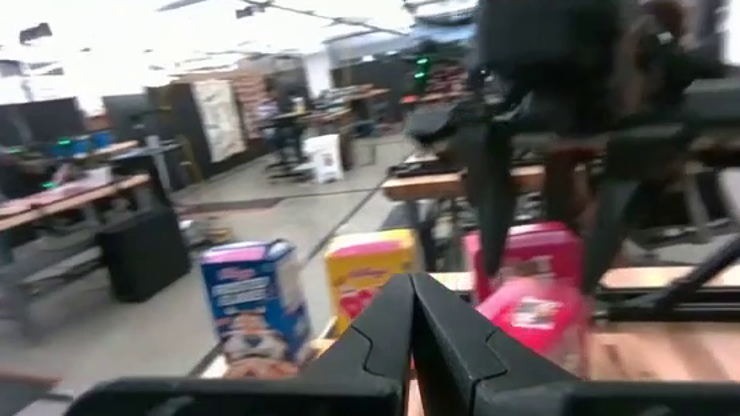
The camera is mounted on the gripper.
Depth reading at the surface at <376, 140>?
588 centimeters
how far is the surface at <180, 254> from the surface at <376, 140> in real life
316 centimeters
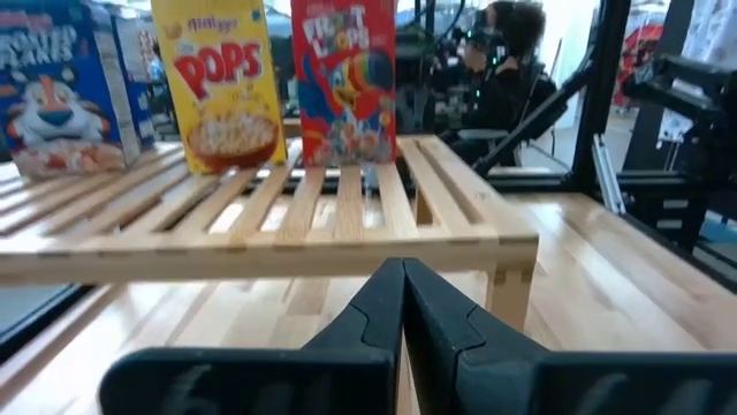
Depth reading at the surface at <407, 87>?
53 centimeters
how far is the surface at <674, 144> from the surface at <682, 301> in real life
349 centimeters
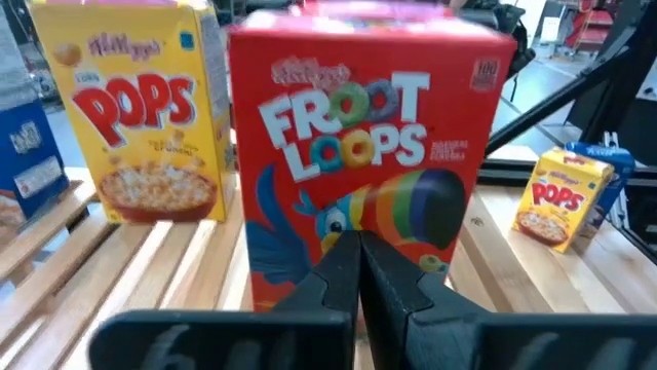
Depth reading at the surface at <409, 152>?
10 centimeters
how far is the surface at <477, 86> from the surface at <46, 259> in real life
22 centimeters
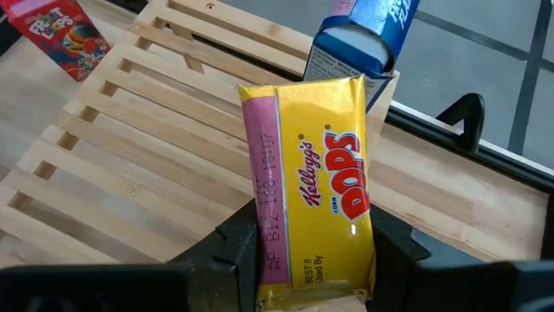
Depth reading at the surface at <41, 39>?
35 centimeters
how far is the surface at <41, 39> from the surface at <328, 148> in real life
45 centimeters
